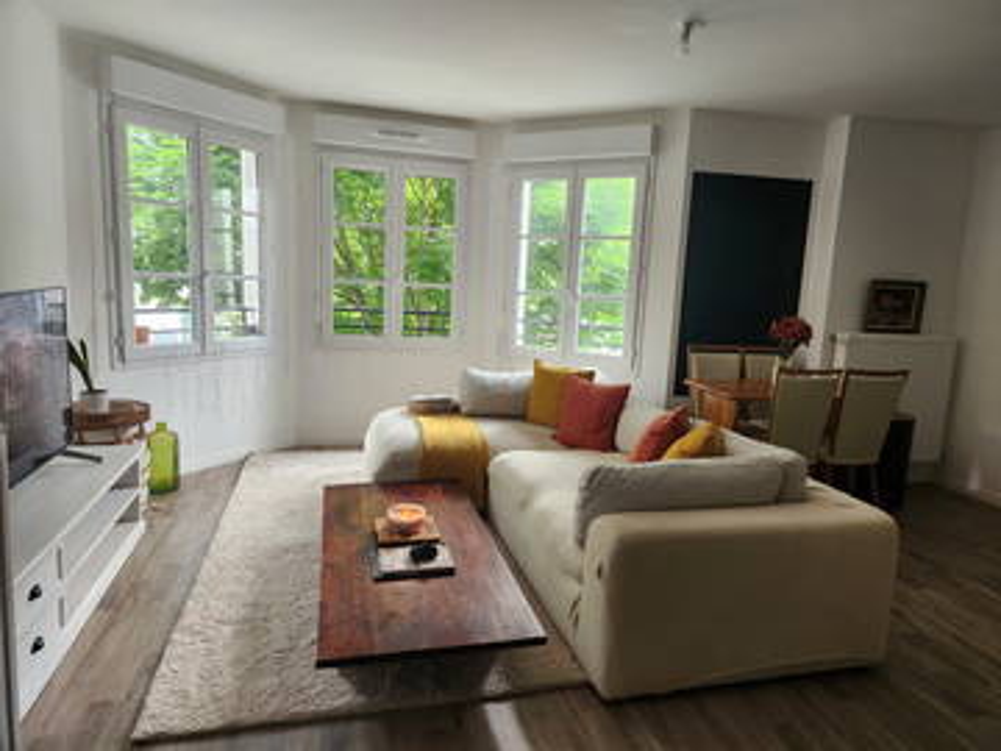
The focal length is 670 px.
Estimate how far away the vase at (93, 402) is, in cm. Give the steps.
Endpoints: (77, 400), (110, 400)
Real size ≈ 16.6 cm
Size in the image = 110 - 77 = 33 px
Depth = focal length × real size / size in the image = 670 × 16.6 / 33 = 337.0 cm
